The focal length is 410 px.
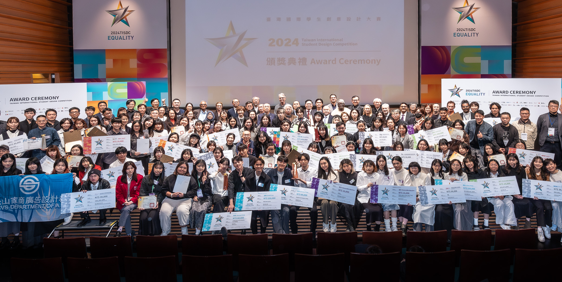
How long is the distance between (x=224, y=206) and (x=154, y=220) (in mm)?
1080

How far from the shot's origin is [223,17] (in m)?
12.4

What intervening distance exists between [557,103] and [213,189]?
6.82m

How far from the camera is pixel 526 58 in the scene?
12.7 m

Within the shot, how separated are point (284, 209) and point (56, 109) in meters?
5.70

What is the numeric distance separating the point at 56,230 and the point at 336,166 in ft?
14.9

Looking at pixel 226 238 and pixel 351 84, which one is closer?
pixel 226 238

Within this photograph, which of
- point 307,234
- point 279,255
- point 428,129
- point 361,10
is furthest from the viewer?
point 361,10

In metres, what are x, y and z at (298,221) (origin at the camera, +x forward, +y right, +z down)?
(6.99, 0.30, 1.38)

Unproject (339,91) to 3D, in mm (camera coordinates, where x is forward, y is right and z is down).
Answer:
(12661, 1796, -1528)

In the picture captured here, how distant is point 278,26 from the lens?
494 inches

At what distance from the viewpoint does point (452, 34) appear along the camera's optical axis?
12695 millimetres

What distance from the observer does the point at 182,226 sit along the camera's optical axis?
615 cm

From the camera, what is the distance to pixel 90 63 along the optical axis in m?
12.5

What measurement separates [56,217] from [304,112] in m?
6.23

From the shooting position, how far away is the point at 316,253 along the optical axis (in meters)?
4.87

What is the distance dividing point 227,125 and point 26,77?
5.72m

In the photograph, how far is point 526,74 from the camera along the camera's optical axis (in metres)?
12.6

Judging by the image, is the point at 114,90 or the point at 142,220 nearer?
the point at 142,220

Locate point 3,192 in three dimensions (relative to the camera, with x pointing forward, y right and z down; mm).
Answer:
(5767, -3925, 726)

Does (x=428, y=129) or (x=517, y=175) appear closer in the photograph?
(x=517, y=175)

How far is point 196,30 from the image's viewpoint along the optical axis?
40.8 ft

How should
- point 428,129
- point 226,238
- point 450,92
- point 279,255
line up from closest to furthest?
point 279,255, point 226,238, point 428,129, point 450,92
